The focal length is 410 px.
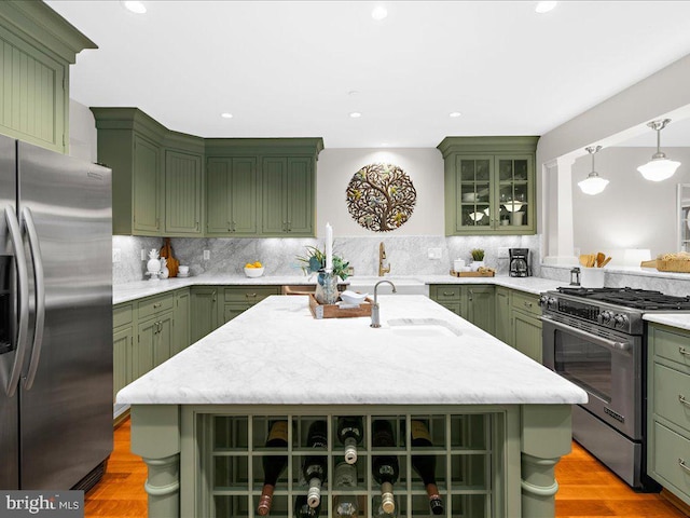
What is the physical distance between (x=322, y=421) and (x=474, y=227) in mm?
3882

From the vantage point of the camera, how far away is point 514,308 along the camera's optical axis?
388 cm

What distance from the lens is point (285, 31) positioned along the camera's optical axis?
2379 millimetres

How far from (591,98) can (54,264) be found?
3.96 meters

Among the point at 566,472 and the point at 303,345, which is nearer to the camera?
the point at 303,345

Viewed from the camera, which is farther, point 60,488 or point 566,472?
point 566,472

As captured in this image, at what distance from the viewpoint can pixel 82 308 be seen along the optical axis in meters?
2.07

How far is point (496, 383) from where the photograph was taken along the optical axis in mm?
1000

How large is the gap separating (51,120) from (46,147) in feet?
0.60

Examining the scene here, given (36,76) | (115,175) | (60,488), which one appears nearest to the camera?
(60,488)

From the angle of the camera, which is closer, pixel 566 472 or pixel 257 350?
pixel 257 350

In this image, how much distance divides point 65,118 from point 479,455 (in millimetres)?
2916

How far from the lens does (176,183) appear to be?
440 centimetres

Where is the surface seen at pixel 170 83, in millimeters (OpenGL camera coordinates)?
(-1328, 1336, -3094)

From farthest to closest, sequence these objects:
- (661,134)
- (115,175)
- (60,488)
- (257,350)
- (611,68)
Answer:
1. (661,134)
2. (115,175)
3. (611,68)
4. (60,488)
5. (257,350)

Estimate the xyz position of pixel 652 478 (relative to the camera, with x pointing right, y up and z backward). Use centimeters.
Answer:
(162, -115, -213)

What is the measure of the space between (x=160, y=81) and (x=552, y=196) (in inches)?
155

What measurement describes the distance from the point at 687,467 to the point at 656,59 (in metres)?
2.46

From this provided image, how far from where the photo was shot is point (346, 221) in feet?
16.6

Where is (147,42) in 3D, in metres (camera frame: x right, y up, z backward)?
(-1.21, 1.33, -2.49)

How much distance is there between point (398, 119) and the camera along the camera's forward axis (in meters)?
3.93

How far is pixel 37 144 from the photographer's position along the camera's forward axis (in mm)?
2307

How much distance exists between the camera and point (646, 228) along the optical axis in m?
5.08
